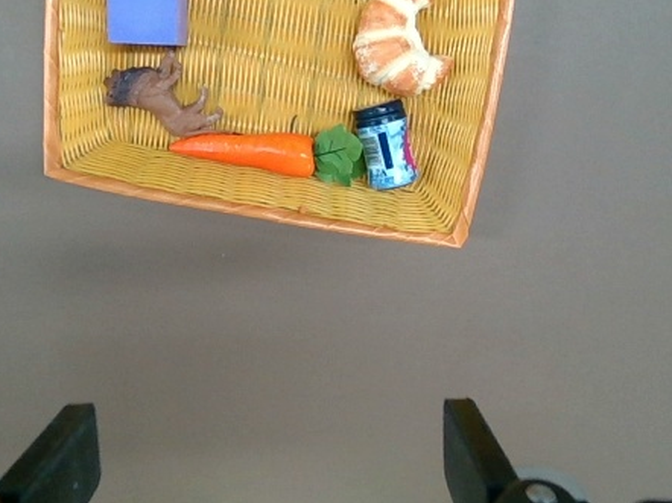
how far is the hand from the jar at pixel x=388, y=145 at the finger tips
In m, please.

~0.397 meters.

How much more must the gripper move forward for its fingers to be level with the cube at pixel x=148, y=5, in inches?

~14.2 inches.

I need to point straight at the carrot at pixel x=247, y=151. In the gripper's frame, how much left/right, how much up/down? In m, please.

Left: 0.047 meters, up: 0.055 meters.

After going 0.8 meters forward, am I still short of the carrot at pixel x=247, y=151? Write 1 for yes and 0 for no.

0

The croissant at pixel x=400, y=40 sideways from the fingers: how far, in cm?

Right: 9.3 centimeters.

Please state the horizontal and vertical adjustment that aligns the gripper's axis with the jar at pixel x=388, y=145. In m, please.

Right: 0.084 meters, up: 0.062 meters.

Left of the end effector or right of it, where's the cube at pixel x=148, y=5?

Left.

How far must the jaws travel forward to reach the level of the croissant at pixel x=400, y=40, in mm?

~377 millimeters.

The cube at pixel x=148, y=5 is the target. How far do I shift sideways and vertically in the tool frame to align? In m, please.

Left: 0.126 meters, up: 0.182 meters.

